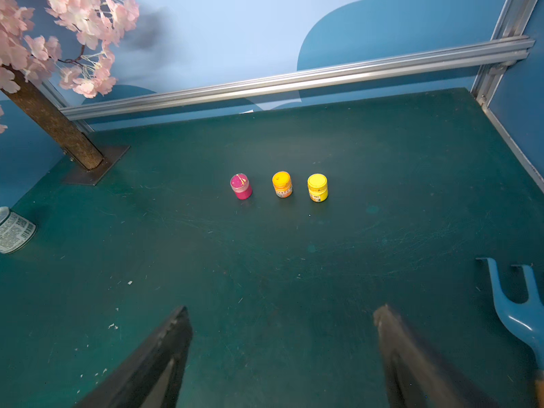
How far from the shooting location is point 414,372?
74 millimetres

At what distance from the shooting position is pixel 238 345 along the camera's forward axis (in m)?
0.31

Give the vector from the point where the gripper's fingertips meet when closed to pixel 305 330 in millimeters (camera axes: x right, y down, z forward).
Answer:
(39, 104, 201)

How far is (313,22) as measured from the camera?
46.7 centimetres

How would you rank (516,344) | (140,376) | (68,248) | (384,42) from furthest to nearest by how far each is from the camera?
(68,248) → (384,42) → (516,344) → (140,376)

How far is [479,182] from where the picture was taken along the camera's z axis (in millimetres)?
357

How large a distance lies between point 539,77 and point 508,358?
1.273ft

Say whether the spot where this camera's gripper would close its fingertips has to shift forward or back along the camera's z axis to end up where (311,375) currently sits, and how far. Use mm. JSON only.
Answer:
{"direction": "forward", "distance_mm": 173}

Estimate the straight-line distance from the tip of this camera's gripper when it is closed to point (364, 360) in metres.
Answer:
0.23

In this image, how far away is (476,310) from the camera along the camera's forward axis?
0.871ft

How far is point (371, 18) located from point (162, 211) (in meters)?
0.56

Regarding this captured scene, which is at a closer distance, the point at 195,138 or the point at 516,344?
the point at 516,344

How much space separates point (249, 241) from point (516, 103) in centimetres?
52.2

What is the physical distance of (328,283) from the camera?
32.5cm

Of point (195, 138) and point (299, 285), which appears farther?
point (195, 138)

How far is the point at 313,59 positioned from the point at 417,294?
1.608ft

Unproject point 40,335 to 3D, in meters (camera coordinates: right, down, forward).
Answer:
(-0.366, 0.194, 0.388)

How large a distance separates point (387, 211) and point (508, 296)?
0.16m

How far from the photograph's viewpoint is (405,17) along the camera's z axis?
0.42 metres

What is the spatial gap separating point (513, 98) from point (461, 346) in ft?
1.37

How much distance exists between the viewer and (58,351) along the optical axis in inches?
14.37

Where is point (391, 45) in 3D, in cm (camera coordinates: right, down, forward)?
(25.4, -31.3, 45.8)

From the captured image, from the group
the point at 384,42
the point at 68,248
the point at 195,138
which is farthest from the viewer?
the point at 195,138

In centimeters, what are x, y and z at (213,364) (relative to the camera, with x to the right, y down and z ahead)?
(-7.3, 18.8, 30.2)

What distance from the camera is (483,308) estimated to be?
0.868 ft

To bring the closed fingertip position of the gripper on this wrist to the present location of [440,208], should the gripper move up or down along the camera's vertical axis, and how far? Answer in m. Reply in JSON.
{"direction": "up", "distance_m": 0.039}

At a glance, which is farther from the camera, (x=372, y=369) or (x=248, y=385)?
(x=248, y=385)
